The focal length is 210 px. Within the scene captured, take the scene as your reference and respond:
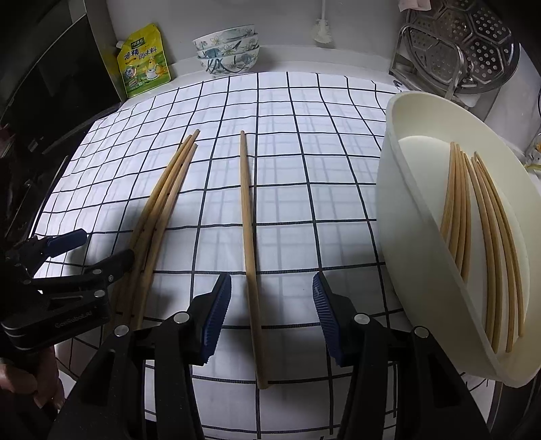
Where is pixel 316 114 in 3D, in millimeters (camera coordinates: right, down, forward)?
(59, -150, 236)

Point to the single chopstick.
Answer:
(249, 230)

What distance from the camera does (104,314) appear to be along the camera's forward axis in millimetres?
86

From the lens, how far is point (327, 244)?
0.508 ft

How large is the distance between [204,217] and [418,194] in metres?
0.156

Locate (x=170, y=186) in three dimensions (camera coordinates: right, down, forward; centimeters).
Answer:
(-10.1, -4.4, 18.8)

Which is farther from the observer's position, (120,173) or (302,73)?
(302,73)

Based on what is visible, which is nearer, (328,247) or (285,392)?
(285,392)

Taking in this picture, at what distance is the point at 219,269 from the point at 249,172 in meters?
0.096

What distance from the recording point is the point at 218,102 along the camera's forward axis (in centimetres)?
26.1

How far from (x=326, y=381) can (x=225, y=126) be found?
276 millimetres

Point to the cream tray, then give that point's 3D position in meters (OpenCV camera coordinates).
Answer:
[402,203], at (0.068, -0.014, 0.091)

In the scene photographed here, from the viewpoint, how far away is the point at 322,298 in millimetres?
99

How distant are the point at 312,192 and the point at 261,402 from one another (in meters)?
0.170

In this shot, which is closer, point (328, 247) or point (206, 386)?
point (206, 386)

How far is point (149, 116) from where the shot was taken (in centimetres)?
26.3

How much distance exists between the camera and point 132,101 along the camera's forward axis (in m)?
0.338

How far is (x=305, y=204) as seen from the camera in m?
0.172

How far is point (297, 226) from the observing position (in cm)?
16.4
